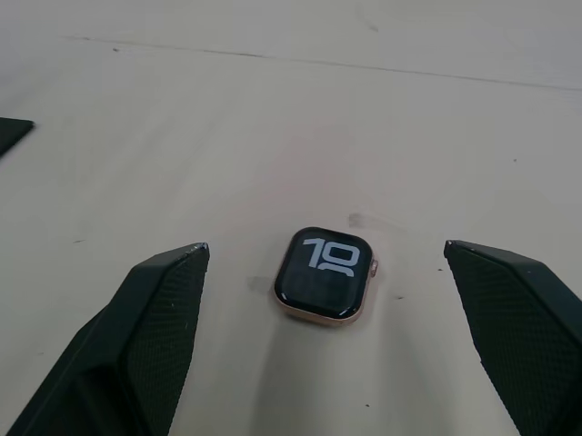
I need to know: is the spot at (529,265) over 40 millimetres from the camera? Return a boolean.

true

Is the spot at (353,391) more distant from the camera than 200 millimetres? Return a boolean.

false

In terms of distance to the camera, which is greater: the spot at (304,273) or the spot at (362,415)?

the spot at (304,273)

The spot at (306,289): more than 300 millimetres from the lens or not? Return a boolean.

false

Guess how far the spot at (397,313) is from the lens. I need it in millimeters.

132 millimetres

